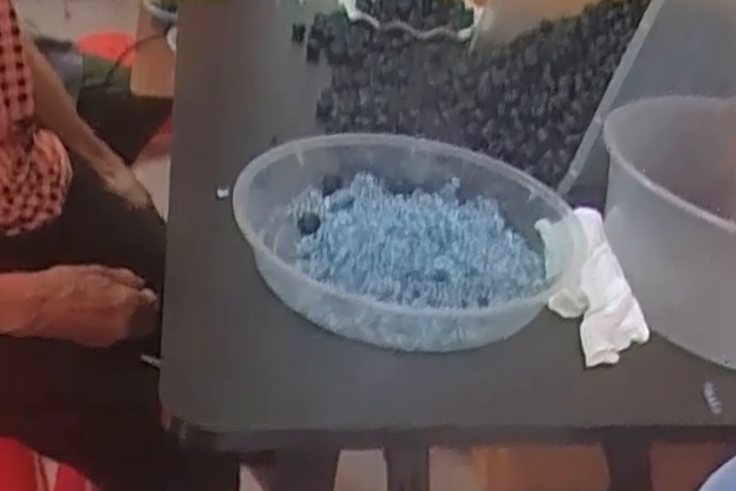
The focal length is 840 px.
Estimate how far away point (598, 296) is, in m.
0.53
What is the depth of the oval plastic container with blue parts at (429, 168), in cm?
58.9
